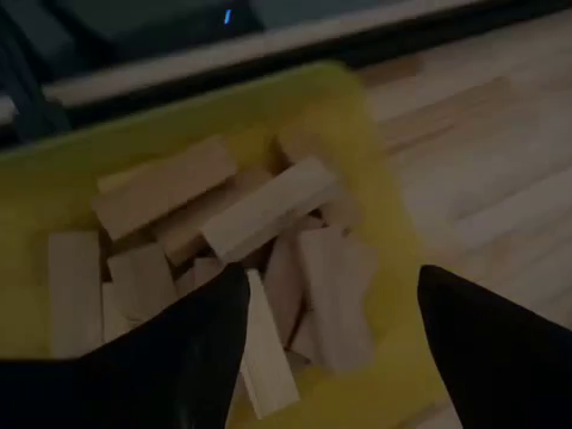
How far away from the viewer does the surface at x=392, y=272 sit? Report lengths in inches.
10.6 inches
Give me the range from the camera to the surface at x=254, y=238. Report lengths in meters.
0.215 meters
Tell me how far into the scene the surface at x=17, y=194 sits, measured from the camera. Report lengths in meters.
0.209 meters
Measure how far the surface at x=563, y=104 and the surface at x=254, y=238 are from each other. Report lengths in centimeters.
30.4 centimeters
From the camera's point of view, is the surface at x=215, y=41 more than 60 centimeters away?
No
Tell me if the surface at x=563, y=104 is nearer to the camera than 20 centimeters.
No
